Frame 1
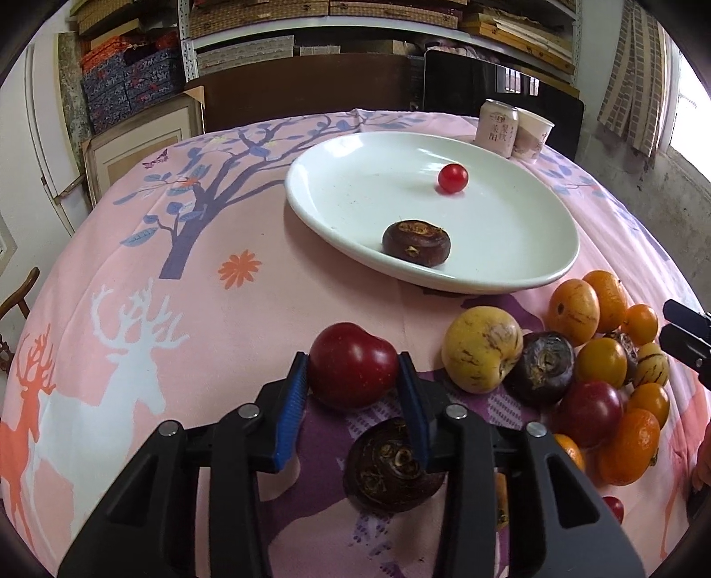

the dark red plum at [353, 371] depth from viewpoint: 0.101 m
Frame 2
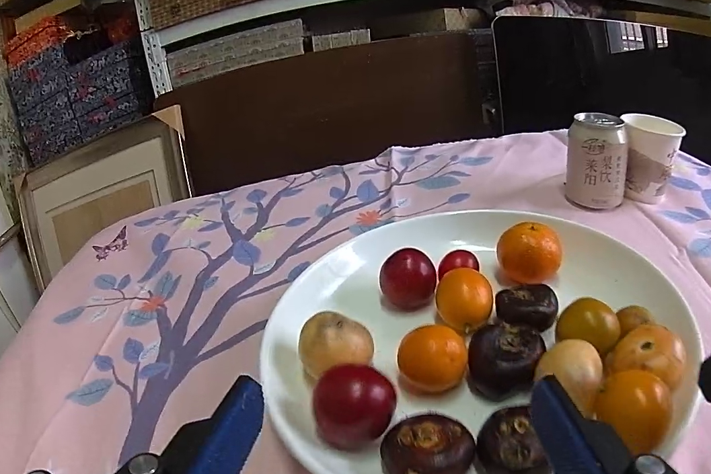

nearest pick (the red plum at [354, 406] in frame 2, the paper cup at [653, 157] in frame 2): the red plum
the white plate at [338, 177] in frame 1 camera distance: 0.245 m
